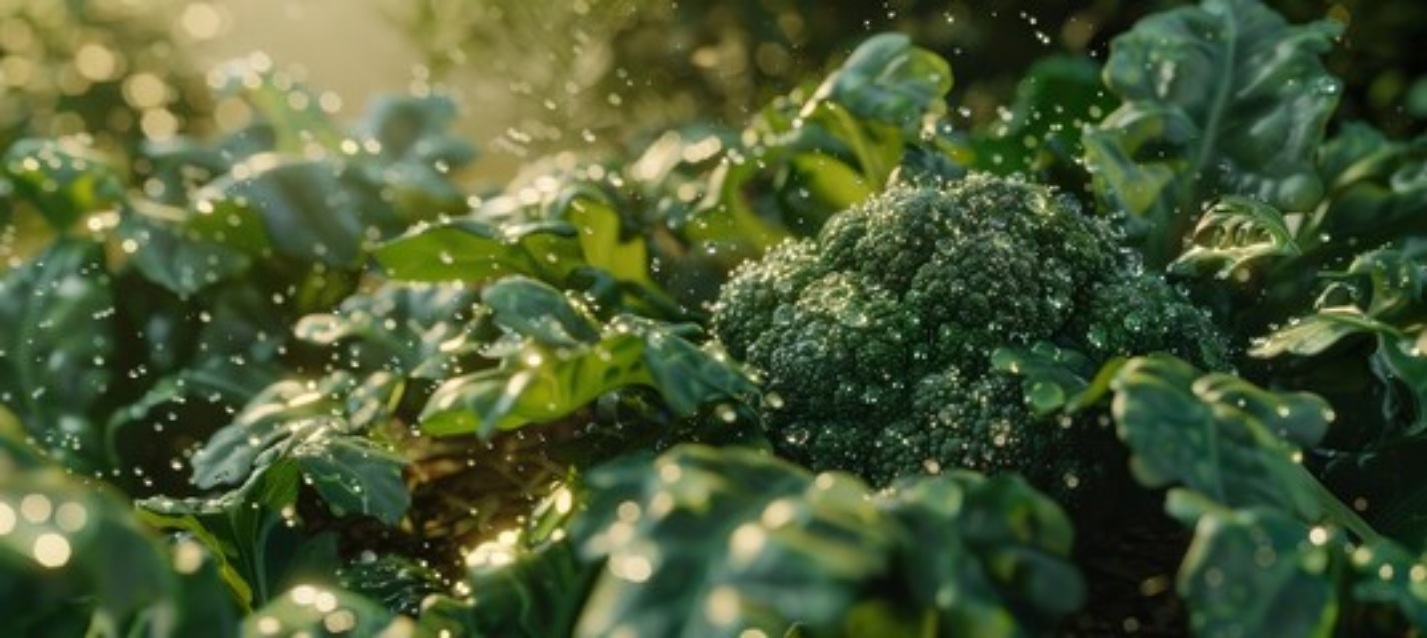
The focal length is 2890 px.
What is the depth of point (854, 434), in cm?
100.2
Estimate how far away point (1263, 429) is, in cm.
82.6
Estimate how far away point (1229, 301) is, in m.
1.088
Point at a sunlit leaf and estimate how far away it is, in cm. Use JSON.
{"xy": [1218, 434], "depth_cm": 82.0}
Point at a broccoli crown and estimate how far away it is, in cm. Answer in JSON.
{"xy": [942, 325], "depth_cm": 101.3}
